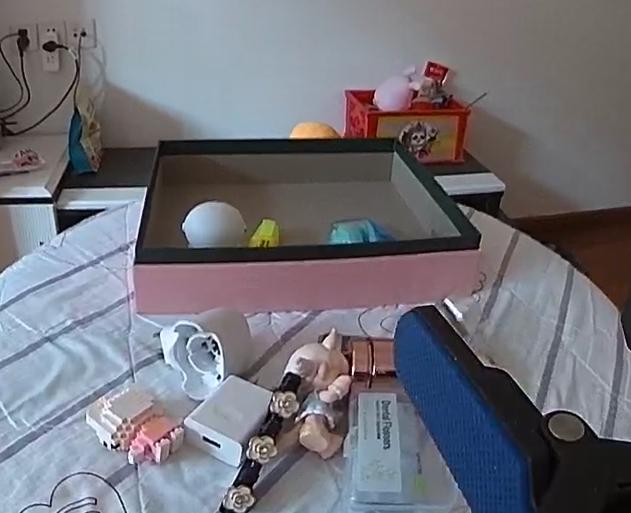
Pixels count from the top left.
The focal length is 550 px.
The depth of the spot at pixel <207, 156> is 0.60 m.
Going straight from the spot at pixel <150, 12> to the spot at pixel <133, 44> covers 0.10 m.
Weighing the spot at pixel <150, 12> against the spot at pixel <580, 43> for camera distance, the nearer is the spot at pixel <150, 12>.
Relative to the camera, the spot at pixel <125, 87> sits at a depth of 1.44 m.
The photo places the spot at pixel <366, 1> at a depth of 1.48 m.
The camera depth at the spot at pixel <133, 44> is 1.39 m.
